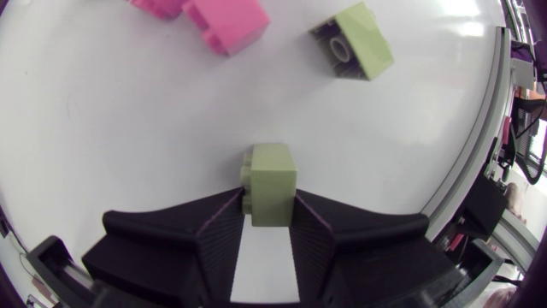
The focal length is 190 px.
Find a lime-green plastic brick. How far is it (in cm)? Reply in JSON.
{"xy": [268, 169], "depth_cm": 8.1}
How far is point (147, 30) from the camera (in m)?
0.080
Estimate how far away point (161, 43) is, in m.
0.084
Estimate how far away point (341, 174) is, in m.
0.122
